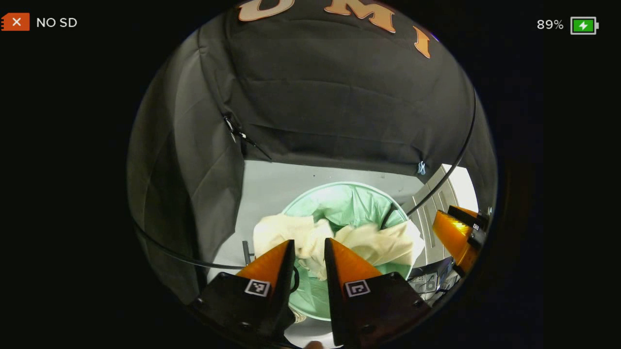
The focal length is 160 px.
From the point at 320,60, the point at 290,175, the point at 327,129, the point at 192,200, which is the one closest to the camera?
the point at 320,60

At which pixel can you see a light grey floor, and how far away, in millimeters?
(271, 182), 954 millimeters

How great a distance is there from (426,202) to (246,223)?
3.042 ft

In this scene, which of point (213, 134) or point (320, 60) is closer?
point (320, 60)

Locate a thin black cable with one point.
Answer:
(450, 171)

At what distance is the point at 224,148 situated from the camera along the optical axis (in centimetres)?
74.3

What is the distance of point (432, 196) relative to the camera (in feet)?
1.610

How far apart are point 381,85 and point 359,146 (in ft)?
1.411

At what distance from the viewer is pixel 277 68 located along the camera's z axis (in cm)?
47.7

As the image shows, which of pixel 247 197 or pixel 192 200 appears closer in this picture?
pixel 192 200

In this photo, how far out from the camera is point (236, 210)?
33.14 inches

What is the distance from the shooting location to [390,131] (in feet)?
2.417

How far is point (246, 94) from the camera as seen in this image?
0.597 meters

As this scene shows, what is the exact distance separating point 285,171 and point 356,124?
55.2cm

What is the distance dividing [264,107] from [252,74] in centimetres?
20.7

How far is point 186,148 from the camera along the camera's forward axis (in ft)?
1.750

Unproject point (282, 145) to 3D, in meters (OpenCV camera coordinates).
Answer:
(-0.162, -0.211, 0.893)

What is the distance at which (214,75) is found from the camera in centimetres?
48.7

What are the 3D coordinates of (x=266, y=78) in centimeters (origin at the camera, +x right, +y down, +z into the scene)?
(-18.7, -48.5, 52.1)
